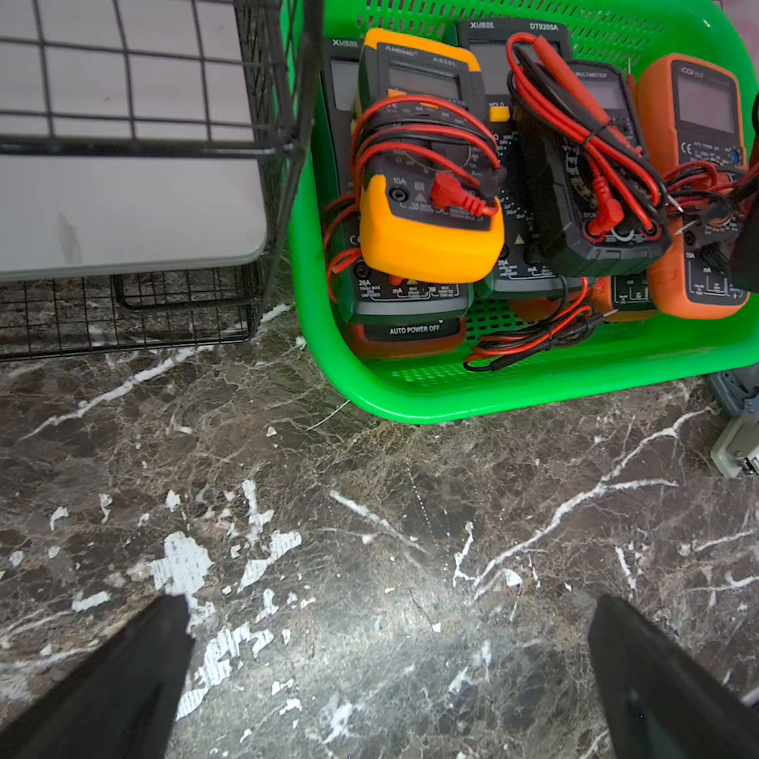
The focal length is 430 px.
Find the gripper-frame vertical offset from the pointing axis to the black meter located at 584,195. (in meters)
It's 0.067 m up in the gripper's frame.
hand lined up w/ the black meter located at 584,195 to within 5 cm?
Nope
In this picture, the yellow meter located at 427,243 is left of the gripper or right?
Going by the photo, right.
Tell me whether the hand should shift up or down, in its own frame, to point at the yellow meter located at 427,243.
Move up.
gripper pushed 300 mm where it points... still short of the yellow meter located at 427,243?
Nope
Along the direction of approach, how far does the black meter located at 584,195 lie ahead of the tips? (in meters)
I'd say 0.182 m.
